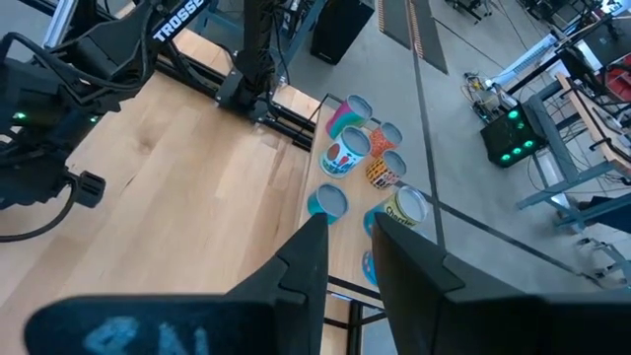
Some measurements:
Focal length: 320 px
| fingertips → the blue can at pixel (327, 201) (m) | 0.422 |
